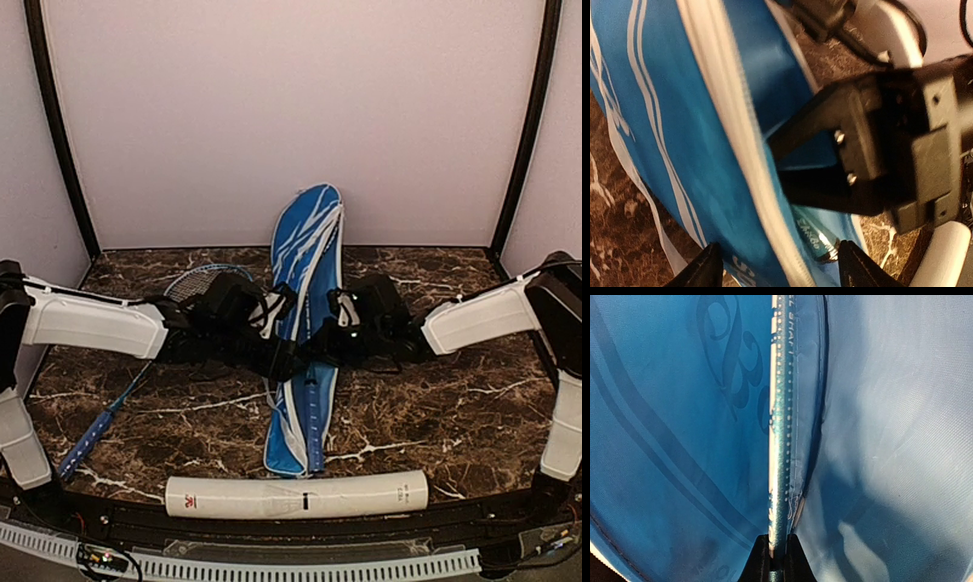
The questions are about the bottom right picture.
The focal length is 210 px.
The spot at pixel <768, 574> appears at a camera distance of 0.062 meters.
